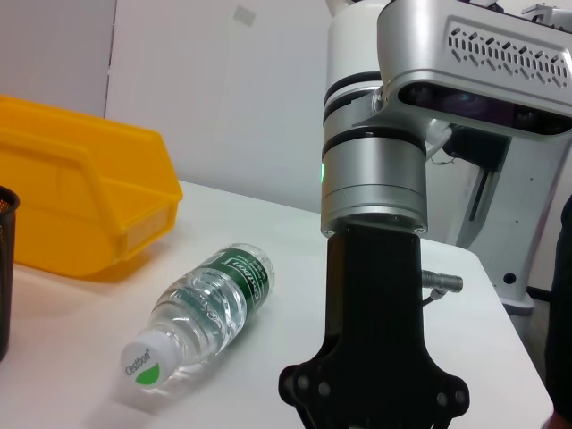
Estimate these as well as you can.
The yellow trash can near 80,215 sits 0.447 meters from the camera.
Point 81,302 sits 0.442 meters from the camera.
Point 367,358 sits 0.237 meters from the camera.
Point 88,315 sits 0.426 meters from the camera.
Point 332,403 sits 0.227 meters from the camera.
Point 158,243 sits 0.593 meters from the camera.
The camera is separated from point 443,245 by 0.793 meters.
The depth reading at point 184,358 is 0.343 meters.
